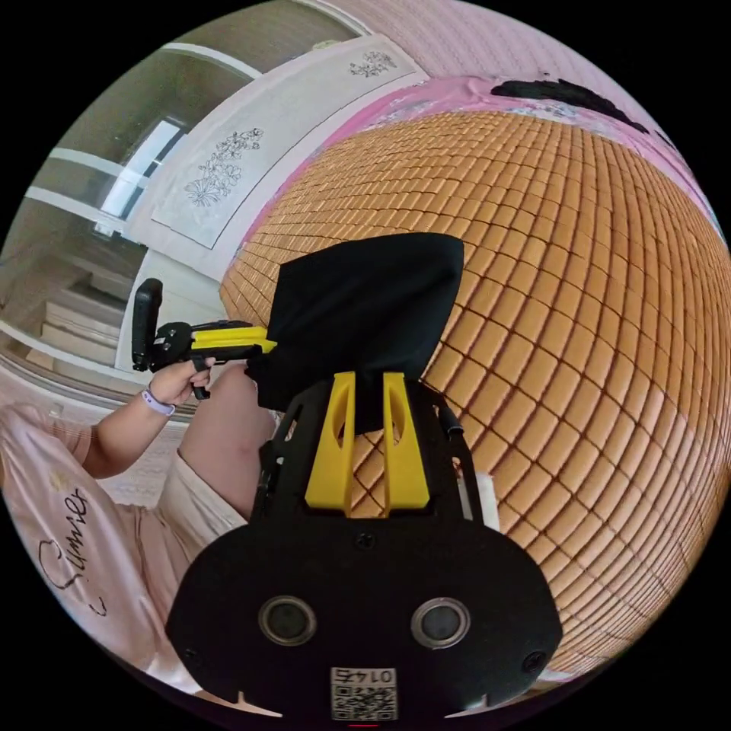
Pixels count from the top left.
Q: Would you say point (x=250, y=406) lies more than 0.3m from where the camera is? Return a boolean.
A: true
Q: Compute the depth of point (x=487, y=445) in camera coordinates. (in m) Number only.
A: 0.156
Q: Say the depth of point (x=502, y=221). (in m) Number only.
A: 0.185
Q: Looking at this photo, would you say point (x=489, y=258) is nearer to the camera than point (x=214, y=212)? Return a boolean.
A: true
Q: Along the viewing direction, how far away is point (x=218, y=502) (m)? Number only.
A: 0.256
